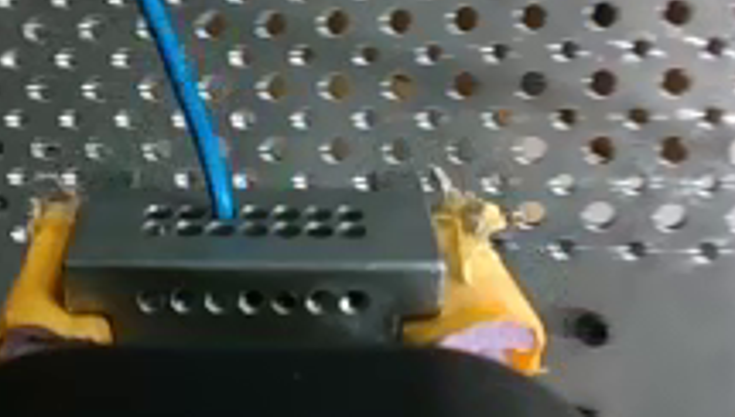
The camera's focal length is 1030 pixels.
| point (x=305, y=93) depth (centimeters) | 33.5 |
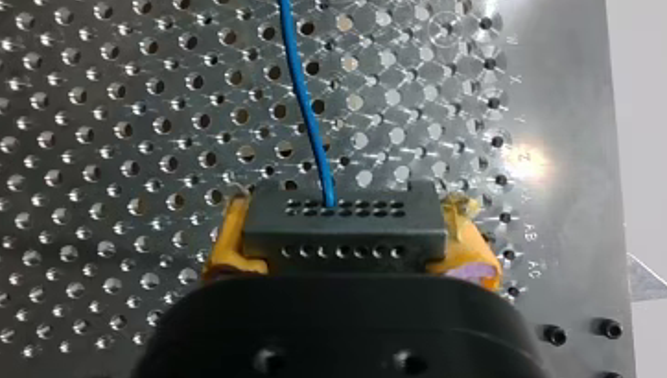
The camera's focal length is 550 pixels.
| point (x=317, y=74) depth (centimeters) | 30.1 |
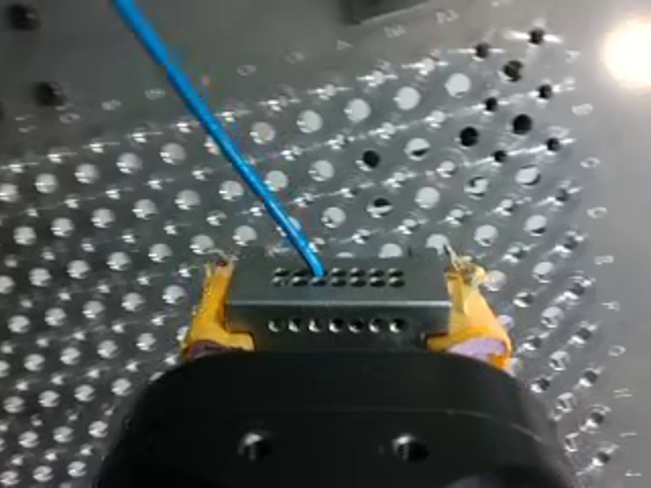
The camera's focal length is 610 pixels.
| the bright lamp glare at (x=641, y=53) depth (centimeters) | 24.2 |
